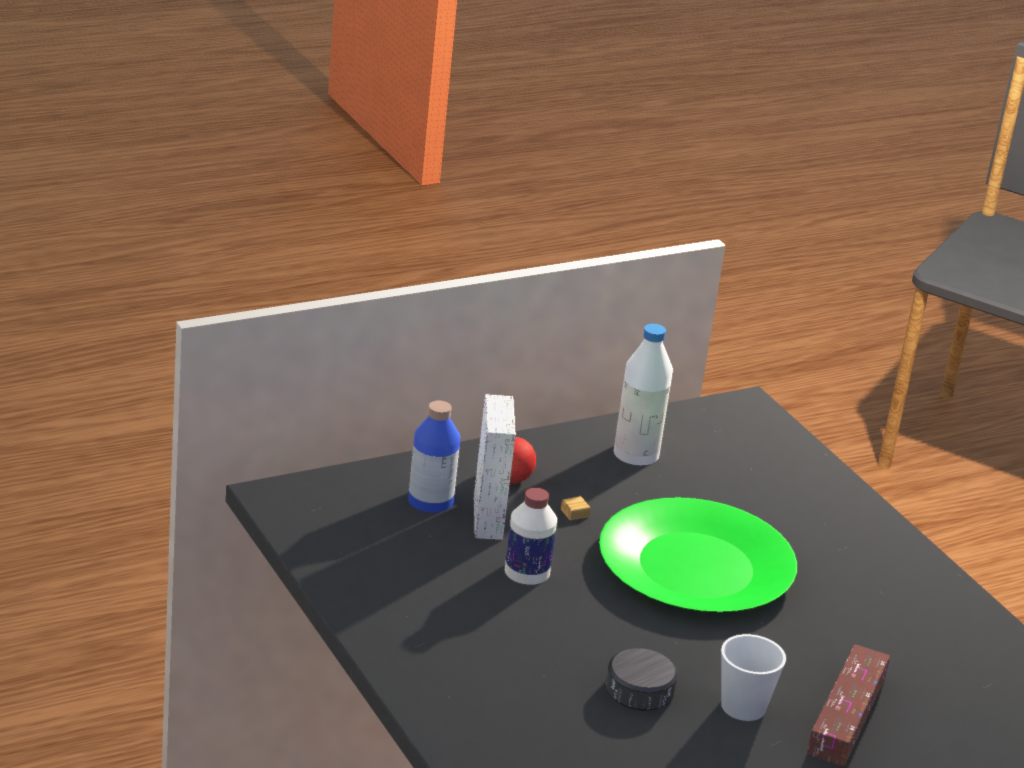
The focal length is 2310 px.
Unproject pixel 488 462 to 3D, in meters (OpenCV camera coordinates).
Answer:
(-0.031, 0.102, 3.011)

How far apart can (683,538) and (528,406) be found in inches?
19.23

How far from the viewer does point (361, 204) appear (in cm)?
577.0

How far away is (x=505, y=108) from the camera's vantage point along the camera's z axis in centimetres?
638.0

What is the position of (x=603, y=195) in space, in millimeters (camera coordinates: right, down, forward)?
(236, -486, 5959)

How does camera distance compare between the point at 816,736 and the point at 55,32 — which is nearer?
the point at 816,736

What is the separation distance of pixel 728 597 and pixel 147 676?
1423mm

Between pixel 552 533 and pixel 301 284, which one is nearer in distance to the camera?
pixel 552 533

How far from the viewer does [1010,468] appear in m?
4.98

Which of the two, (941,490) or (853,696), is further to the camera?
(941,490)

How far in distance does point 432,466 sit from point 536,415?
0.49 metres

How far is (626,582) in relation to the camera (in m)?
2.98

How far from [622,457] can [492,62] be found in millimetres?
3542

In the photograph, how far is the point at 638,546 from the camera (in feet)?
10.12

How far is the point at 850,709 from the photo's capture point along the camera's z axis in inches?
109.06

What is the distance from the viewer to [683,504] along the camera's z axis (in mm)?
3158

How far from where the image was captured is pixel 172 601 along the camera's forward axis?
3.38 metres
